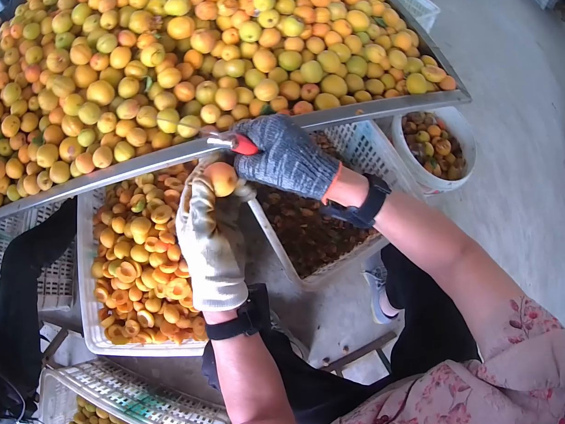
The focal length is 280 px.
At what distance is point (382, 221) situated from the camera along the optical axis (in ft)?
0.959

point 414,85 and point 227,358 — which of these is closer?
point 227,358

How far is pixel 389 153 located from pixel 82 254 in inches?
30.05

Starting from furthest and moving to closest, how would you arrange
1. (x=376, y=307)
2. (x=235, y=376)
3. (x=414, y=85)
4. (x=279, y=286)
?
(x=279, y=286), (x=376, y=307), (x=414, y=85), (x=235, y=376)

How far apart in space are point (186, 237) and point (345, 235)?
54.8 centimetres

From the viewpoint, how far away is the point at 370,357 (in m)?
0.721

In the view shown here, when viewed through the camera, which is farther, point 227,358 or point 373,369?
point 373,369

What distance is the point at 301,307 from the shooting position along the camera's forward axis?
786mm

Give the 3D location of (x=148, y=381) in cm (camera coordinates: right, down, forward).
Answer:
(-38.1, 53.1, 67.9)

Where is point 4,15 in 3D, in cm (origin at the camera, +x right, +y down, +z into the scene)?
(-122.2, -93.0, 54.5)

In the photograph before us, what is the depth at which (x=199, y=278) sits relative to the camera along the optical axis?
0.278 m

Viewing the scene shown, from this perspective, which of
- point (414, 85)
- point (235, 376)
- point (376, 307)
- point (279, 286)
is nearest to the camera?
point (235, 376)

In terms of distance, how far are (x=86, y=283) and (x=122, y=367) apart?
378 millimetres

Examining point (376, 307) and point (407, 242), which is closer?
point (407, 242)

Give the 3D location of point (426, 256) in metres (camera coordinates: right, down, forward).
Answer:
(0.169, 0.052, 0.295)

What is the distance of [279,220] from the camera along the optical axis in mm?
789

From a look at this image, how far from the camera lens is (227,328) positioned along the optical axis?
0.290m

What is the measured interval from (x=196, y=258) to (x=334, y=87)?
37.9cm

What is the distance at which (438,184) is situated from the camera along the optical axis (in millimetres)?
615

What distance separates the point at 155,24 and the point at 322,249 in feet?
2.159

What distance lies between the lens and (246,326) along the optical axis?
300 millimetres

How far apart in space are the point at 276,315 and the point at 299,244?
0.696 ft

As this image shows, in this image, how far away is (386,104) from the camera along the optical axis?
1.452ft
